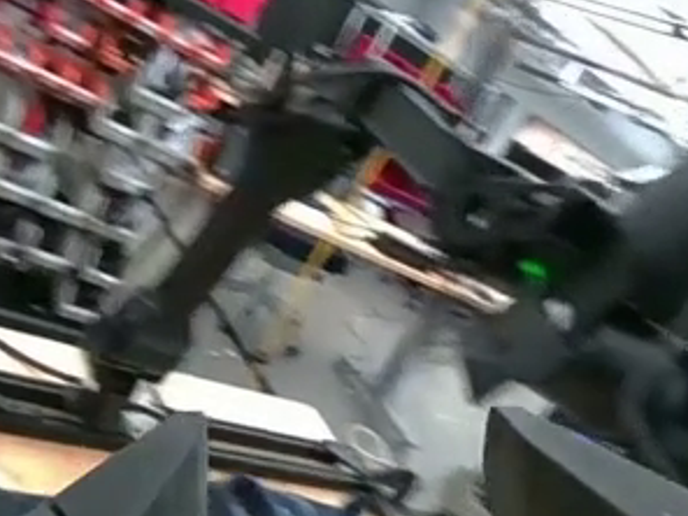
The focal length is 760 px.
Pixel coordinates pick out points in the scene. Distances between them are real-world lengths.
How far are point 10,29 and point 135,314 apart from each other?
1.699 metres

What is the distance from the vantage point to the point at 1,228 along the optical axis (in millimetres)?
2193

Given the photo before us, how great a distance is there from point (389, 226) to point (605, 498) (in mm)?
3140

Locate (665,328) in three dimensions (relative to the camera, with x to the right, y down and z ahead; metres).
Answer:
(0.132, 0.030, 0.324)

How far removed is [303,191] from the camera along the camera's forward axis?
1.984 feet

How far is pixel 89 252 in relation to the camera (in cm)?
236.2

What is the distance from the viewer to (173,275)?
0.665 meters

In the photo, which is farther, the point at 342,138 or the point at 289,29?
the point at 289,29

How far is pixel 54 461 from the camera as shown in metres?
0.663

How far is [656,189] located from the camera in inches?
12.72

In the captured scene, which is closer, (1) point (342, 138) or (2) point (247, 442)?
(1) point (342, 138)

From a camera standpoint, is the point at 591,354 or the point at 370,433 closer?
the point at 591,354

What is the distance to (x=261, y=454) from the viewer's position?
2.869 feet

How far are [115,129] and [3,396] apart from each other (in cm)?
165.9

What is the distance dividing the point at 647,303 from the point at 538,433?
24.0 centimetres

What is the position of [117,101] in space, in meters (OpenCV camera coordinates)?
(-0.679, -0.465, 2.215)

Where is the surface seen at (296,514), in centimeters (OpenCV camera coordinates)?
(-5.1, 27.2, 77.6)

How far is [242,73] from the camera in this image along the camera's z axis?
2397 mm

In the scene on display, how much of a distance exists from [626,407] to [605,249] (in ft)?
0.225

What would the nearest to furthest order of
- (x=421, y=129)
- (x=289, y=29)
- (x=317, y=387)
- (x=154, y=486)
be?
(x=154, y=486) < (x=421, y=129) < (x=317, y=387) < (x=289, y=29)

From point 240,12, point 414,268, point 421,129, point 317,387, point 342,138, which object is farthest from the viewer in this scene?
point 317,387

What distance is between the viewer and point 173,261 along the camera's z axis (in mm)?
668

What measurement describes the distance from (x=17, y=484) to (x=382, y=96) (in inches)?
17.36
